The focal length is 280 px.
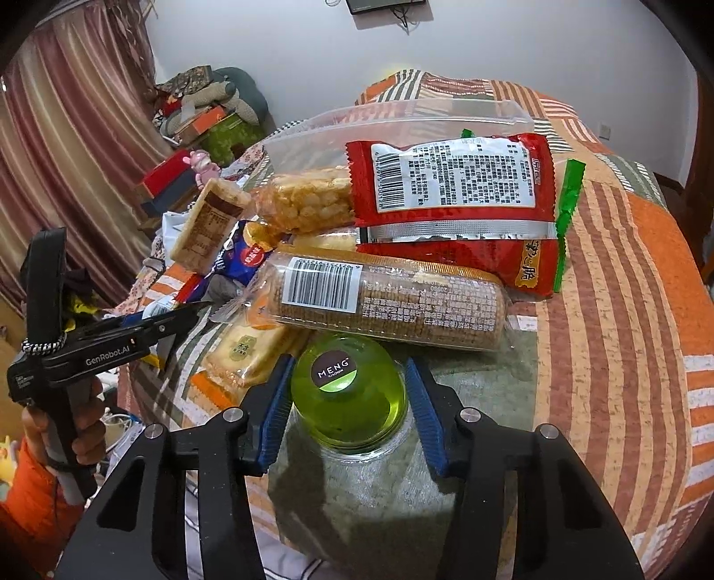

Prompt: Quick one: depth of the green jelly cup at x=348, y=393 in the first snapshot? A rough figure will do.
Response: 94 millimetres

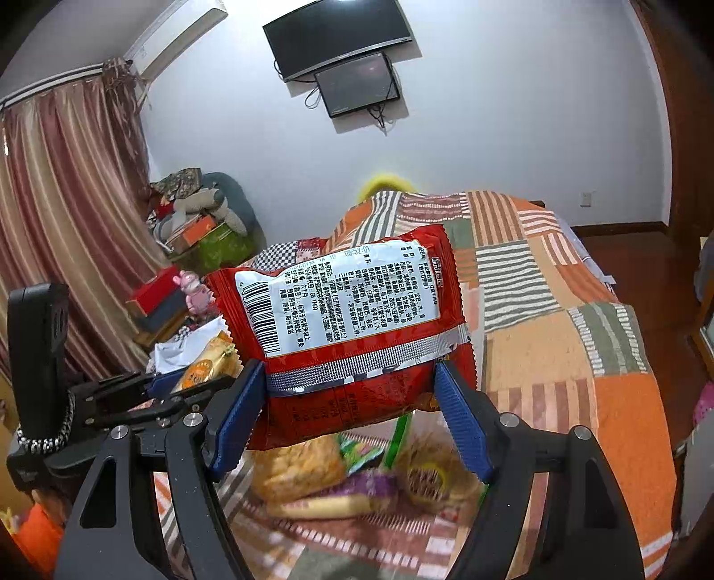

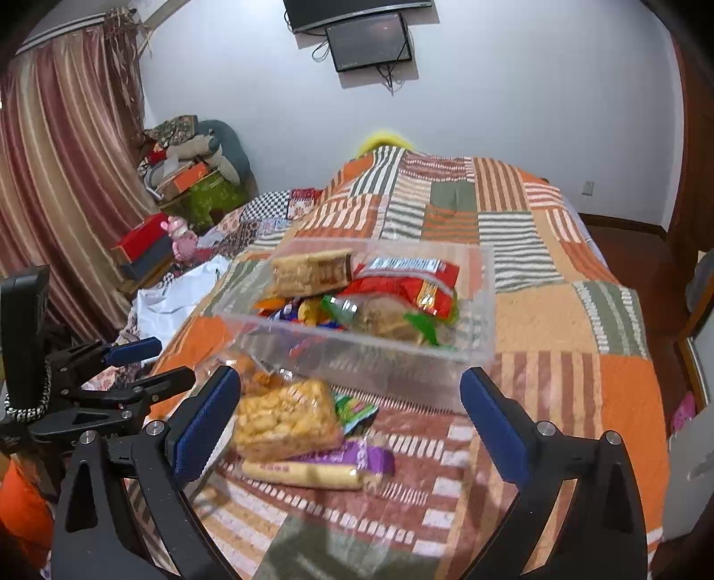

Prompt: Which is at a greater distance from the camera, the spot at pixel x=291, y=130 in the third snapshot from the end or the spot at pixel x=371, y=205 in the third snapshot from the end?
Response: the spot at pixel x=291, y=130 in the third snapshot from the end

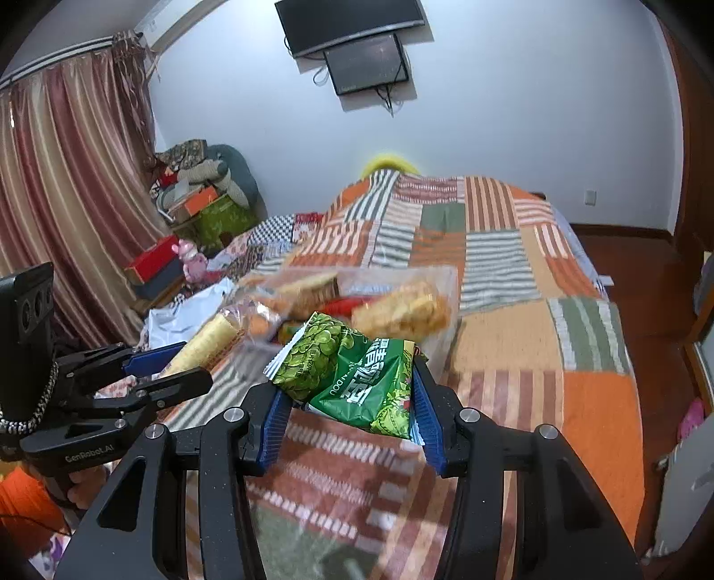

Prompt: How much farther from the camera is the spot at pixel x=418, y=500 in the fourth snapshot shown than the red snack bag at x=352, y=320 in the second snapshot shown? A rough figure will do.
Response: 53 millimetres

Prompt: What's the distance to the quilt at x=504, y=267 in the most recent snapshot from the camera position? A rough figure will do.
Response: 420 millimetres

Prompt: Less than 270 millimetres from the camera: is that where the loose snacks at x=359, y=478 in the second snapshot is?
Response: yes

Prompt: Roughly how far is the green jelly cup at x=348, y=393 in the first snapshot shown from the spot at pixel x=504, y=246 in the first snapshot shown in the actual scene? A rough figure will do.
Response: 100 millimetres

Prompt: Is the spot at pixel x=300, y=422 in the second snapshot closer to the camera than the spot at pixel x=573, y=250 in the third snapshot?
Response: yes

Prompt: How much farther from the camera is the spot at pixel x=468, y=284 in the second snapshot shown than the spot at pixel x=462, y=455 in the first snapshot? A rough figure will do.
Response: 418 millimetres

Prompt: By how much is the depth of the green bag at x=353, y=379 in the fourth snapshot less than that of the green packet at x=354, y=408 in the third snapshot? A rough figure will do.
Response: 106 millimetres

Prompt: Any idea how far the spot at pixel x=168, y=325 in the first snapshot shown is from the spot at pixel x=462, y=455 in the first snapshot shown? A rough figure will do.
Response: 203 millimetres

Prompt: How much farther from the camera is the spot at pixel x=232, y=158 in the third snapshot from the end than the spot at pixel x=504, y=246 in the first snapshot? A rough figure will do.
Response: 1432 millimetres

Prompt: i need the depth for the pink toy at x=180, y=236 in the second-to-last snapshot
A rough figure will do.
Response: 951 millimetres

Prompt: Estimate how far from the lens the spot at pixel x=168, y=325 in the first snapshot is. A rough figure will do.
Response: 175 millimetres

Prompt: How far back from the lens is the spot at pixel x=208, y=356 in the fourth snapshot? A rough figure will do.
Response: 156 millimetres

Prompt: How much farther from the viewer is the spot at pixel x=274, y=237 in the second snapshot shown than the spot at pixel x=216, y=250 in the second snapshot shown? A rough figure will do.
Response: 339 millimetres

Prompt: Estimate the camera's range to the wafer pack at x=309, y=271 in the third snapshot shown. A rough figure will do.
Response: 245 millimetres

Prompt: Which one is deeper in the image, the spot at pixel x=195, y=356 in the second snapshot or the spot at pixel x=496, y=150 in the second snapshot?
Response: the spot at pixel x=496, y=150 in the second snapshot

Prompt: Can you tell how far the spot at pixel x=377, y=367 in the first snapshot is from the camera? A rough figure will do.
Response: 103 millimetres

